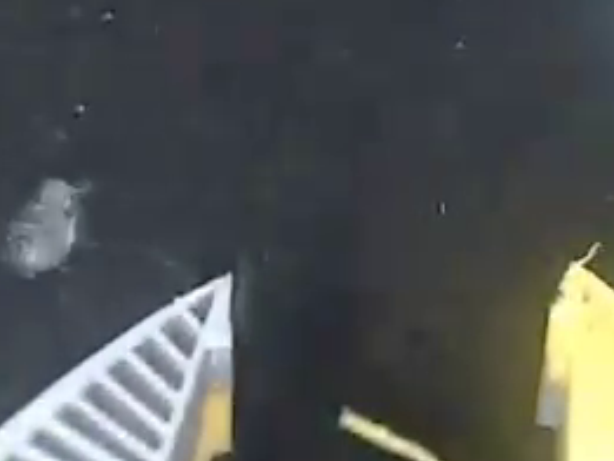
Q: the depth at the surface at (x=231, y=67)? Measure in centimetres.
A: Approximately 15.5 centimeters
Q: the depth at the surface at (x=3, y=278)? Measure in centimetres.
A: Approximately 14.6 centimeters
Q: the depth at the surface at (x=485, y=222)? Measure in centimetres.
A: Approximately 15.7 centimeters
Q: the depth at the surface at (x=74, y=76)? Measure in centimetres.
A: Approximately 15.1 centimeters
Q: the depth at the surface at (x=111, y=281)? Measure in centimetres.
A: Approximately 14.8 centimeters
